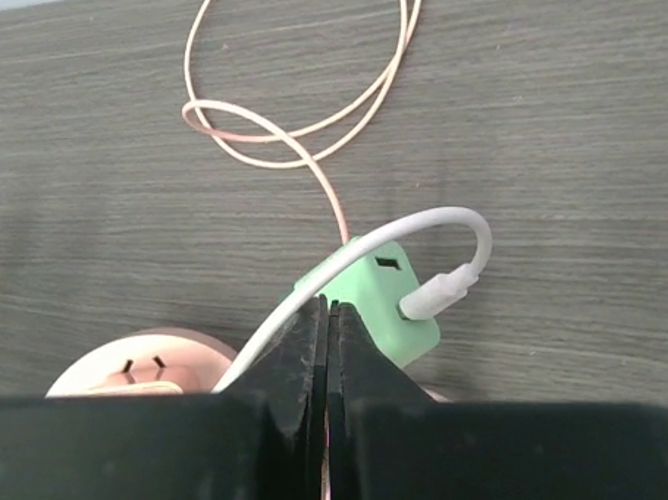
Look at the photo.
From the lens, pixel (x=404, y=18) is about 28.3cm away.
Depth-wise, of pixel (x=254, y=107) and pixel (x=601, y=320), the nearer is pixel (x=601, y=320).
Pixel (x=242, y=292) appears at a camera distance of 29.2cm.
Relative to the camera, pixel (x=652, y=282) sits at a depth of 21.9cm.
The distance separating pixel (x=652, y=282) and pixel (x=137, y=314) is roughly 25.2cm.
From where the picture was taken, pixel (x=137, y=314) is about 31.7cm away.
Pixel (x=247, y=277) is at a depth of 29.3cm.
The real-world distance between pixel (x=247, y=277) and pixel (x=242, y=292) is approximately 0.8cm.
